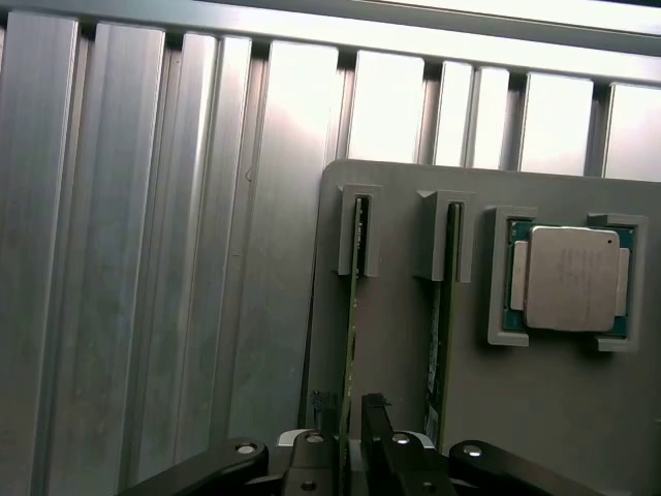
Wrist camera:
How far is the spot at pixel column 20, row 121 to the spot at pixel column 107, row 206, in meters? 0.055 m.
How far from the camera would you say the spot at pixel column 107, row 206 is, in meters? 0.184 m.
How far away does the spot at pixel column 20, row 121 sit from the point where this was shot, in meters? 0.183 m.
